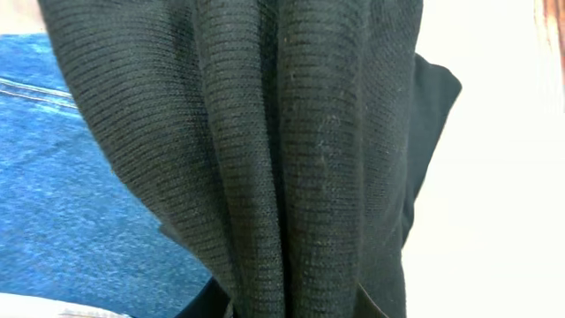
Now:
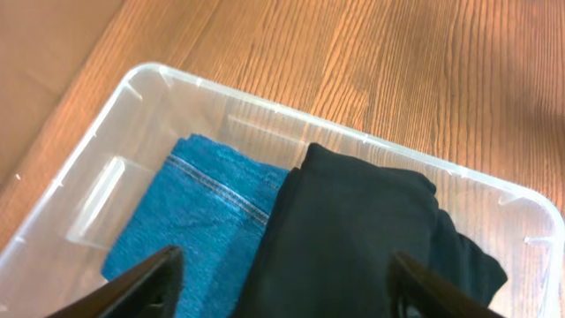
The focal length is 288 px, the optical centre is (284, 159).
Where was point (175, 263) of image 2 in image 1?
on the gripper
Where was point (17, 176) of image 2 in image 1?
out of view
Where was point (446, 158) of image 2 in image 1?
out of view
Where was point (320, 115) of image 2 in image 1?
out of view
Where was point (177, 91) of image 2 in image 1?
out of view
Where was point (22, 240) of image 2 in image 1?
out of view
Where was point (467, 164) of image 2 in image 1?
out of view
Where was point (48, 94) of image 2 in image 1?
out of view
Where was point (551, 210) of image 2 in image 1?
out of view
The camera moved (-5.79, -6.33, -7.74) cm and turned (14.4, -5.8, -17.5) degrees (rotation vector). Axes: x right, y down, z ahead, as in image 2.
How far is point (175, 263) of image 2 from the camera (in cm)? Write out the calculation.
In image 1: it moves with the camera, so can't triangulate
Depth ~ 9.2 cm
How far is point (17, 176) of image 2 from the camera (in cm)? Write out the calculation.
In image 1: out of view, so can't triangulate
Depth ~ 39.9 cm
